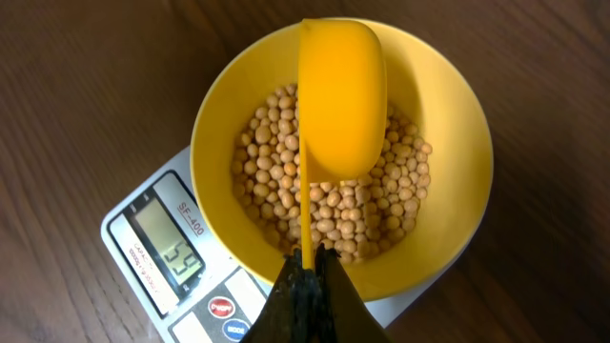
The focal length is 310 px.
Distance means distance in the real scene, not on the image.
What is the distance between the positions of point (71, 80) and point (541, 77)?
0.35 meters

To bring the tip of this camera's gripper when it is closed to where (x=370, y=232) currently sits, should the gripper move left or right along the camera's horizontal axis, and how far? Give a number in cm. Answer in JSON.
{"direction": "right", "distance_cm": 3.3}

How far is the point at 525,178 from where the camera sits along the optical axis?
0.650 feet

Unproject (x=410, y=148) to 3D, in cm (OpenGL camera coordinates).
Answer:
(5.4, 1.1, -15.5)

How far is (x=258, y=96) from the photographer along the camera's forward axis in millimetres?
156

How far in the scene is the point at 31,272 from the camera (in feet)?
0.65

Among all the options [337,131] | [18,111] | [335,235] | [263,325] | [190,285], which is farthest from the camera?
[18,111]

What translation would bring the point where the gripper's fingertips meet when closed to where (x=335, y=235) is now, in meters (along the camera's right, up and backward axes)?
(0.016, 0.003, -0.054)

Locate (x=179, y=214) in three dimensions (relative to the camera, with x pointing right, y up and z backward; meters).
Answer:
(-0.072, -0.026, -0.182)

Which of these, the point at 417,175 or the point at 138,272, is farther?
the point at 138,272

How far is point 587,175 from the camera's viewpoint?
0.645ft

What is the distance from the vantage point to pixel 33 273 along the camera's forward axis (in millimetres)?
197

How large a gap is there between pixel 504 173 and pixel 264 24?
20.4 centimetres

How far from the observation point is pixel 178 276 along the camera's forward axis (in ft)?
0.57

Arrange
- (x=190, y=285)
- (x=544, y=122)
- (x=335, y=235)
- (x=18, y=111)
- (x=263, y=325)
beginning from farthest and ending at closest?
(x=18, y=111) > (x=544, y=122) > (x=190, y=285) > (x=335, y=235) > (x=263, y=325)

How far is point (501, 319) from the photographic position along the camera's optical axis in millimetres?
176

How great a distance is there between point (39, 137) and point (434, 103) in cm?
26.6

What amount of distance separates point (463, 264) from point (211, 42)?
0.24m

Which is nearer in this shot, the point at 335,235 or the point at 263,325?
the point at 263,325

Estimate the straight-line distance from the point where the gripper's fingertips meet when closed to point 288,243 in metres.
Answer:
0.05

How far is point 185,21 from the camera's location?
0.25 meters

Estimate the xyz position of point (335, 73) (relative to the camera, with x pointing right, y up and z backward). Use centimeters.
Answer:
(1.1, 3.2, -10.4)

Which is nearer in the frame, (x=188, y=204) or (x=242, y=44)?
(x=188, y=204)

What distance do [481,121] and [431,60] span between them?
0.110 ft

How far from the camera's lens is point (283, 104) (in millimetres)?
158

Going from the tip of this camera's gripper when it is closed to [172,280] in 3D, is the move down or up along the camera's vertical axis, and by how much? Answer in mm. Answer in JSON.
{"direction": "down", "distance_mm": 28}
